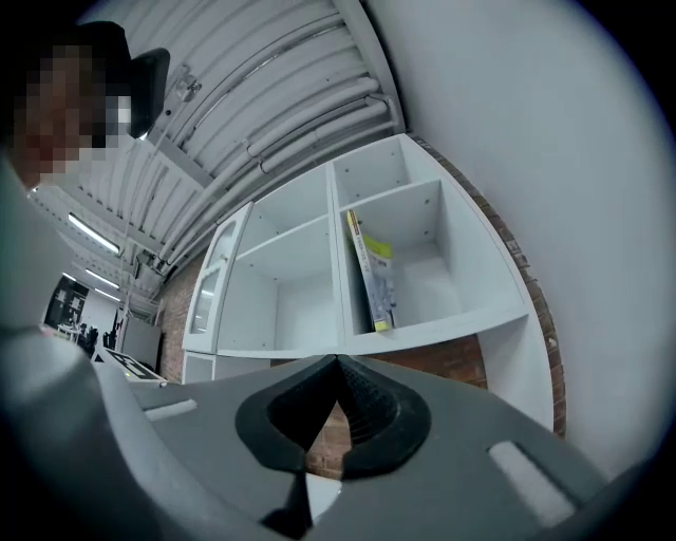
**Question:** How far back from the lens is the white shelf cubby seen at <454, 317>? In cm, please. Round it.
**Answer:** 19 cm

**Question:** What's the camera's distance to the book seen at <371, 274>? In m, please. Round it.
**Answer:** 0.27 m

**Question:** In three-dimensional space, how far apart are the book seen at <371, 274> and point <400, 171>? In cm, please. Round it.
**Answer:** 56 cm

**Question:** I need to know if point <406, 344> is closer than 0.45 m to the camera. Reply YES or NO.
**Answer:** YES

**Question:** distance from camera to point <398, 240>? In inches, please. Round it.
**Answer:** 19 in

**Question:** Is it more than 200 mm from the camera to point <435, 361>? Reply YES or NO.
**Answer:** YES

